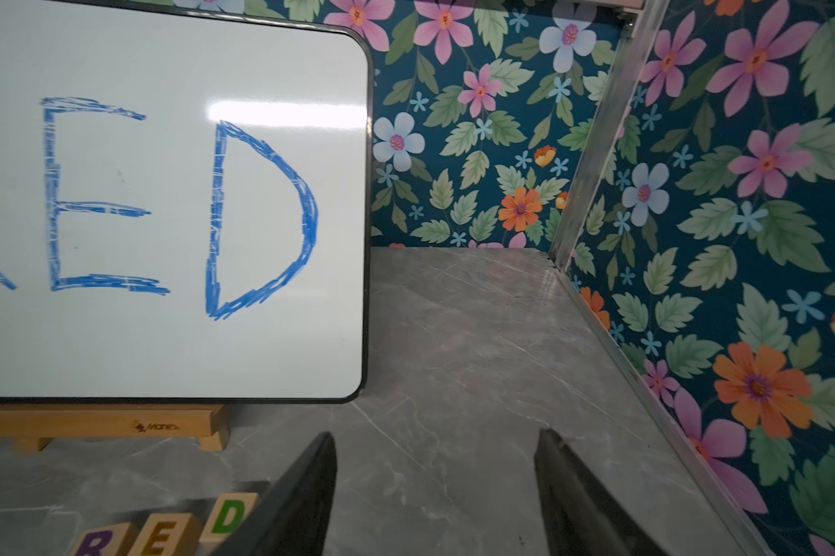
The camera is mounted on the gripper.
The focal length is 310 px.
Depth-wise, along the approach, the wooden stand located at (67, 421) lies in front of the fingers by 4 inches.
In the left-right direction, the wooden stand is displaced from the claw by 12 inches to the left.
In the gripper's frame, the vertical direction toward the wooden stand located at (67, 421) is down.
